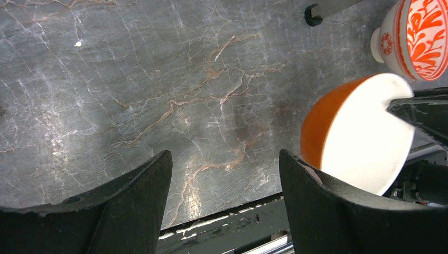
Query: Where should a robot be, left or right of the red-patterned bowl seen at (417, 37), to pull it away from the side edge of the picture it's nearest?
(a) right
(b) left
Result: (b) left
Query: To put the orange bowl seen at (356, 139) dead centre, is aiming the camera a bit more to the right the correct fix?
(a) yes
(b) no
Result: (a) yes
